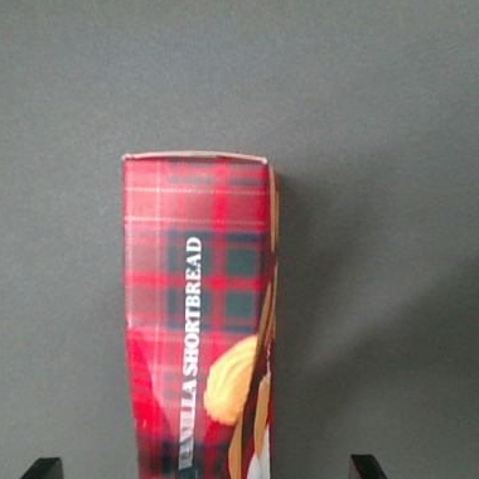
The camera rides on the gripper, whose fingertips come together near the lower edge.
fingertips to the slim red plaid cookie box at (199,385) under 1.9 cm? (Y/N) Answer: N
